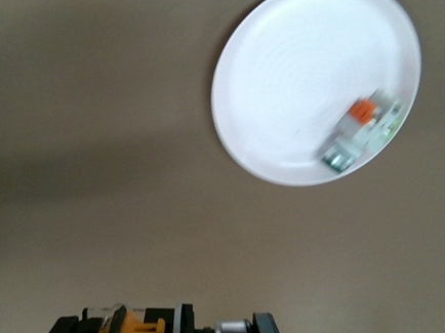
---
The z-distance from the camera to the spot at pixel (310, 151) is 40.3cm.
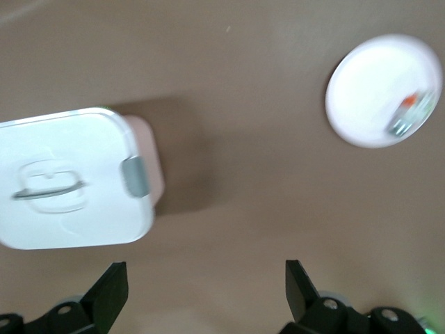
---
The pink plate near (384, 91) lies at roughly 48.3cm from the camera.
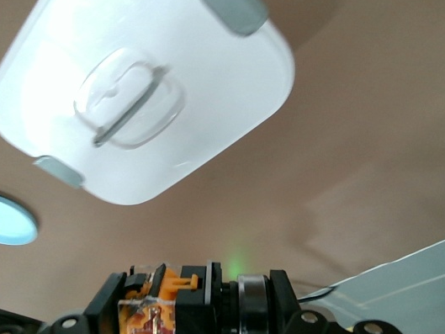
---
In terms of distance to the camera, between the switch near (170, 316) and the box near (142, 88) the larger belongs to the box.
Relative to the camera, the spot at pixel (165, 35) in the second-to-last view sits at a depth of 51.2cm.
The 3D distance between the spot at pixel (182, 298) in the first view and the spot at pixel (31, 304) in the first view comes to 18.3cm.
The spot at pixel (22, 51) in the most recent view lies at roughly 32.0cm from the camera.
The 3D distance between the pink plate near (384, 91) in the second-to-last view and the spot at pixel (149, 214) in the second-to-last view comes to 47.0cm.
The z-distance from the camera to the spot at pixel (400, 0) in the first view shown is 35.4cm.
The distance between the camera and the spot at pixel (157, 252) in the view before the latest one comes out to 65.3cm.
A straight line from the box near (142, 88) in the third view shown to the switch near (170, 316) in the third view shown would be 26.7cm long.
